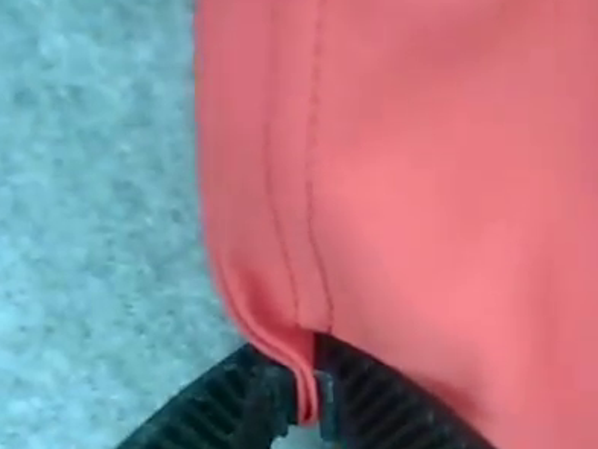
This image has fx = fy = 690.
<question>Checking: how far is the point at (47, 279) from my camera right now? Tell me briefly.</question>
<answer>I'd estimate 11.7cm.</answer>
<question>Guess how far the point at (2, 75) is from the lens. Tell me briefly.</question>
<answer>Roughly 10.2cm.</answer>
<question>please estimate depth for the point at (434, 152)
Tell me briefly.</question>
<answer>9.7cm or so.</answer>
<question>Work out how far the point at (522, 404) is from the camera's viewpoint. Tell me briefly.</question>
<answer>The point at (522, 404) sits about 11.1cm away.</answer>
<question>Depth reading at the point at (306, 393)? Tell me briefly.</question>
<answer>It's about 11.3cm away.</answer>
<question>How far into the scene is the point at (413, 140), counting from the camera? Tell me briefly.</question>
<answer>The point at (413, 140) sits about 9.6cm away.</answer>
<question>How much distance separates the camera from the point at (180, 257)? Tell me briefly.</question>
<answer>The camera is 11.2cm from the point at (180, 257).</answer>
